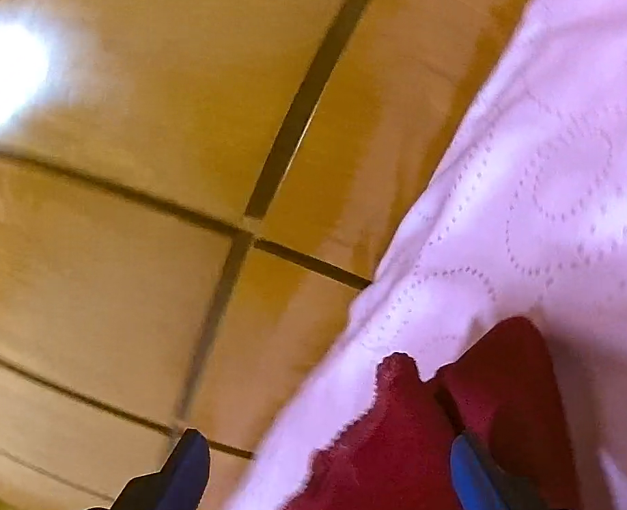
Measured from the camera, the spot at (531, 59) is 25.5 cm away.
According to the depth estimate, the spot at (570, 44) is 20.9 cm from the camera.
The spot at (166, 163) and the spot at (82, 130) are 10.6 cm apart.
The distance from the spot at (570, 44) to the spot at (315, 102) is 23.7 cm.
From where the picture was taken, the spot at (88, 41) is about 33.7 cm away.
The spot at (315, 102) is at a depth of 38.1 cm.
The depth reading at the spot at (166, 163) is 41.0 cm.
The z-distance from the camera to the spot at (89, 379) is 56.4 cm.
